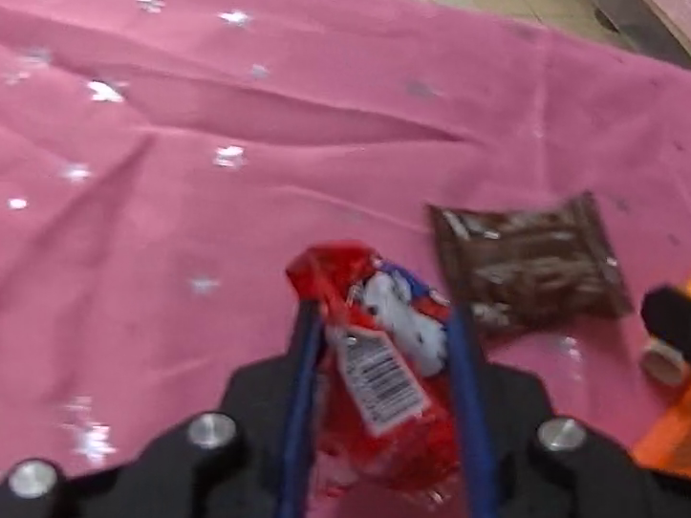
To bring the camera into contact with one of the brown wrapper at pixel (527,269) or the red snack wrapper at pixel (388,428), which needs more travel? the brown wrapper
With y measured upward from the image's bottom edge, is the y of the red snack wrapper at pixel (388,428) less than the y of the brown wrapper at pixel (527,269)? yes
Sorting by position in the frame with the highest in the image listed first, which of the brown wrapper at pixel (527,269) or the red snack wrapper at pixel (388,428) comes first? the brown wrapper
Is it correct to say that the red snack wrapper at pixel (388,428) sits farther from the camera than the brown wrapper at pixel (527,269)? no
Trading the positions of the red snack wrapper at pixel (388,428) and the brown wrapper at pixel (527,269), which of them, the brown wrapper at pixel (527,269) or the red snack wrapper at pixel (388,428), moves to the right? the red snack wrapper
